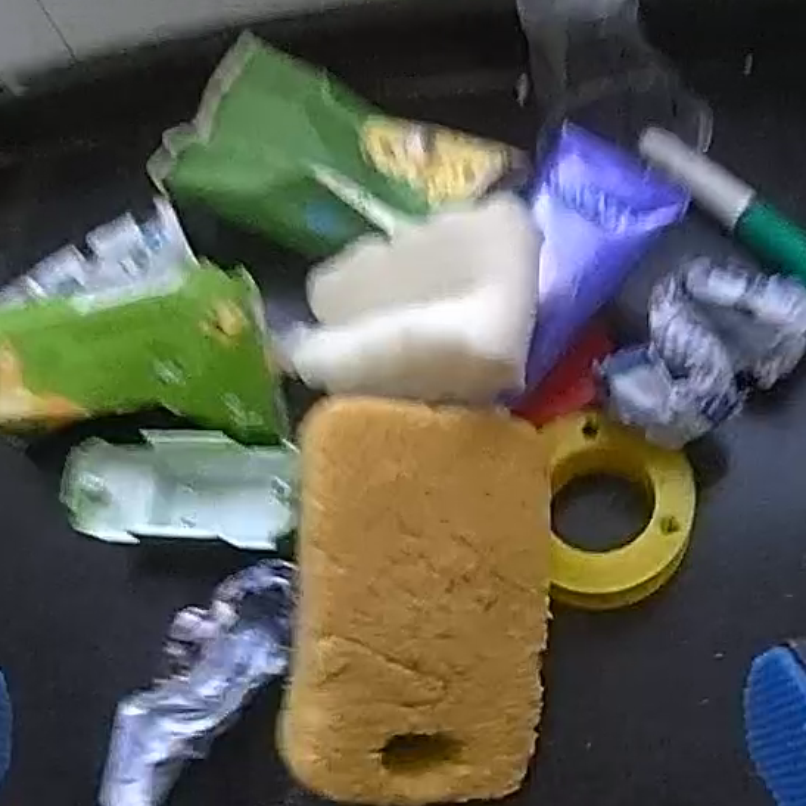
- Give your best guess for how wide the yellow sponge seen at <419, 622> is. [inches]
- 2.5 in.
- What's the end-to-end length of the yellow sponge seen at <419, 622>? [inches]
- 4.0 in.
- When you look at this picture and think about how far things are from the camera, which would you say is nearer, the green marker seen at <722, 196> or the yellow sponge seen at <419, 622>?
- The yellow sponge.
